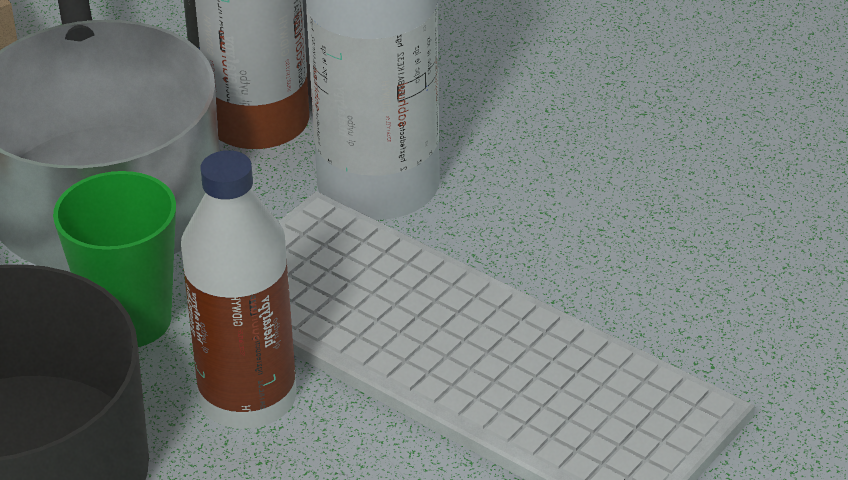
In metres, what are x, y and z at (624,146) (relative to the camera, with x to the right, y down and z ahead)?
(0.146, -0.068, 1.587)

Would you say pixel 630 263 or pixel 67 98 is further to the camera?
pixel 67 98

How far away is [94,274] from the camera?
4.528ft

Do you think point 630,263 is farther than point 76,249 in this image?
Yes

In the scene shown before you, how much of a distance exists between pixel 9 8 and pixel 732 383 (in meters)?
0.613

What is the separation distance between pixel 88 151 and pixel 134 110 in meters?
0.046

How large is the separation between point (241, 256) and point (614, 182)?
36.6 cm

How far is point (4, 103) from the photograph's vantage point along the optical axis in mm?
1545

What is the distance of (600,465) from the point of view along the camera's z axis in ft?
4.349

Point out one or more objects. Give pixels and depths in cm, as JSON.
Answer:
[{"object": "pot", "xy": [98, 118], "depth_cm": 160.2}, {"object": "keyboard", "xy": [491, 359], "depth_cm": 139.4}]

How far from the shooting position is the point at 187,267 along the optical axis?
4.284ft

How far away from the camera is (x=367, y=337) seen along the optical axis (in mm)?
1411

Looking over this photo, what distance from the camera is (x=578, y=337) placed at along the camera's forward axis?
1412 mm

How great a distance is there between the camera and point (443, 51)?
1.680 metres

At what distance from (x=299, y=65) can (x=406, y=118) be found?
128mm

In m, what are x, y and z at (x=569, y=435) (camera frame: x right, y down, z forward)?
(0.090, 0.121, 1.341)

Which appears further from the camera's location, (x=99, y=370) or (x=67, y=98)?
(x=67, y=98)

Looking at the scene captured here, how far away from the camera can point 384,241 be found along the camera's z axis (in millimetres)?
1484
